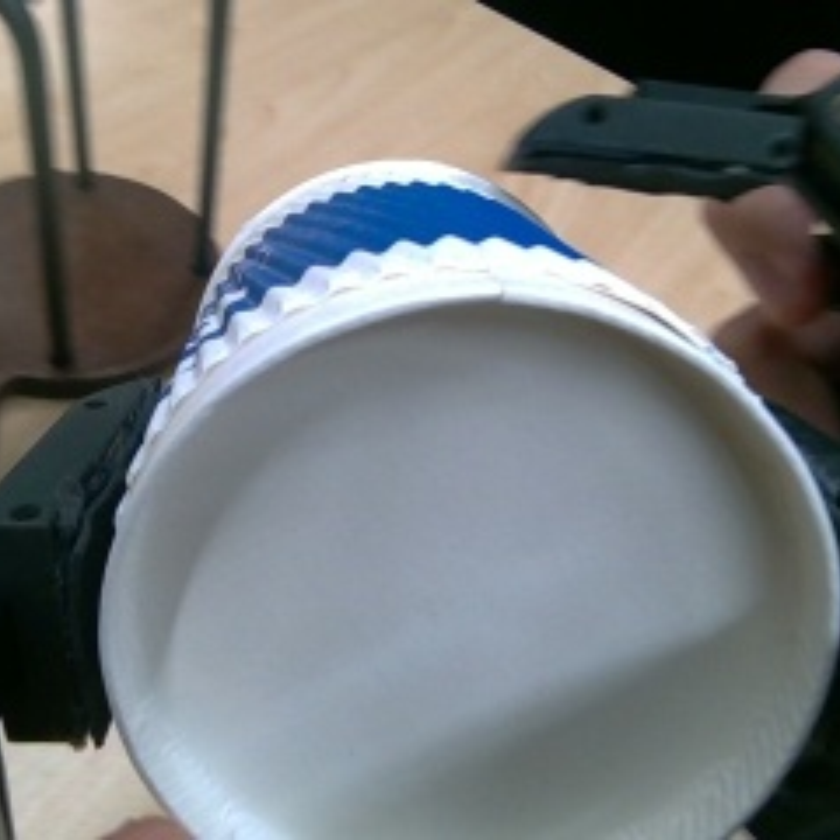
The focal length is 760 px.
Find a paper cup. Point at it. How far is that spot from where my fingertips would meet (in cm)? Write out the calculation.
Where the fingertips would meet: at (404, 470), depth ≈ 11.4 cm
Paper cup: at (470, 628), depth ≈ 7.6 cm
Ahead = object depth − fingertip depth = 7.6 − 11.4 = -3.8 cm
Right of the fingertips ≈ 0.4 cm
Down from the fingertips ≈ 1.3 cm
Straight-line distance = √(ahead² + right² + down²) = √((-3.8)² + 0.4² + 1.3²) = 4.0 cm
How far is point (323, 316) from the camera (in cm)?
6.5
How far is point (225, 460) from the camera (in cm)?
7.1
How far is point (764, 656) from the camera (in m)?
0.076
